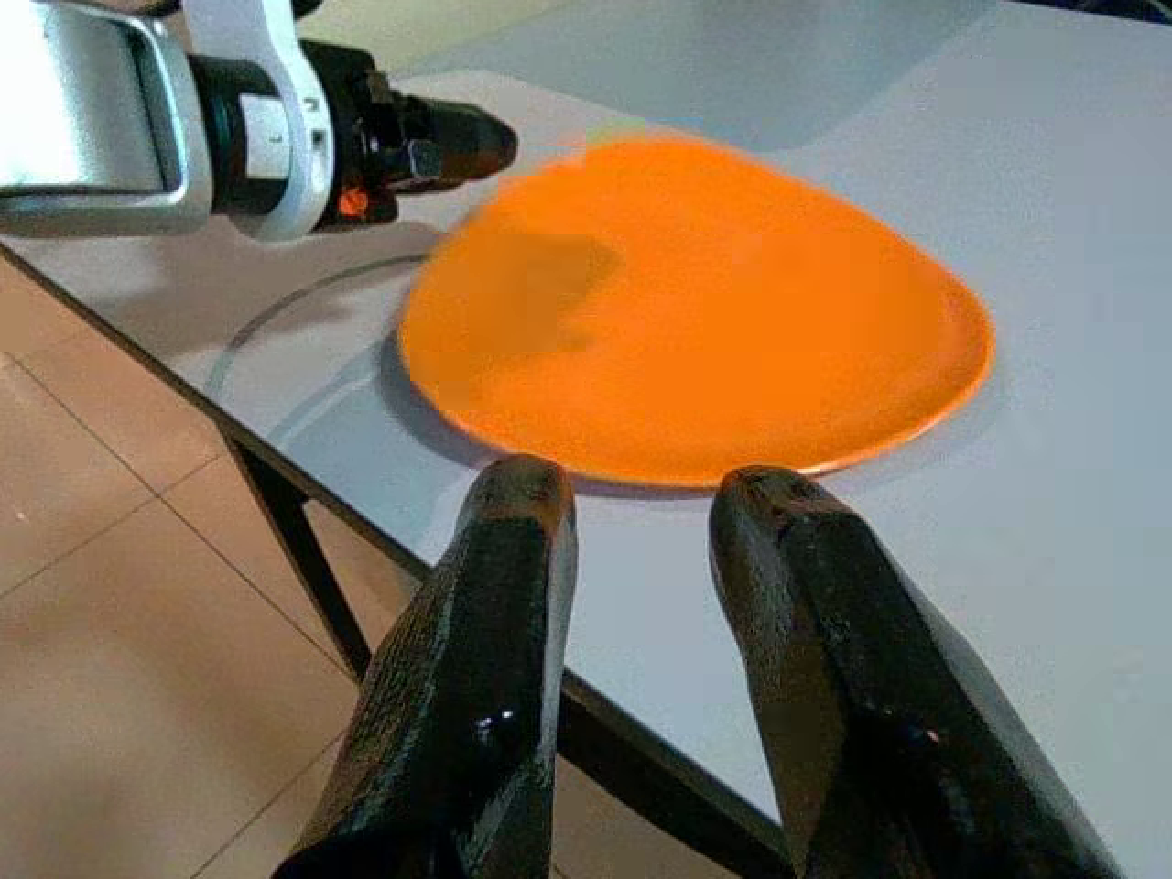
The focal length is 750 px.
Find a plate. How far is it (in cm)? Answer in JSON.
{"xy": [696, 303], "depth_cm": 31.8}
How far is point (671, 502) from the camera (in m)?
0.23
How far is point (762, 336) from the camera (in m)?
0.30
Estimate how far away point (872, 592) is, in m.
0.07
